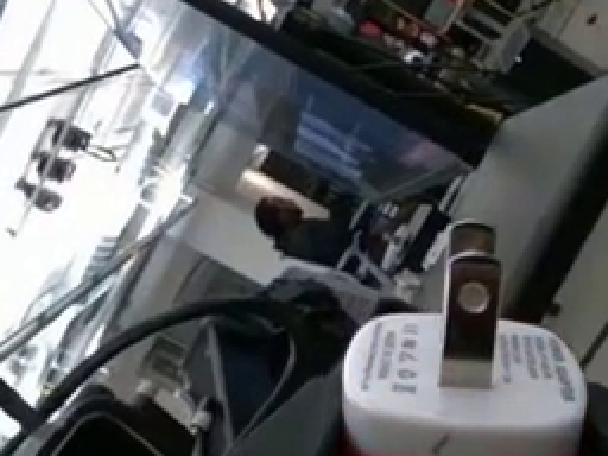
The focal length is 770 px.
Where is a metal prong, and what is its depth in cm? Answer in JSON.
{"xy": [471, 288], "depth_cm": 8.8}
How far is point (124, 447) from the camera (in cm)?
18.8
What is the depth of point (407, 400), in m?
0.087
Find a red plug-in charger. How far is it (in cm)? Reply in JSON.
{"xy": [461, 381], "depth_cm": 9.0}
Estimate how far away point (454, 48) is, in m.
4.782
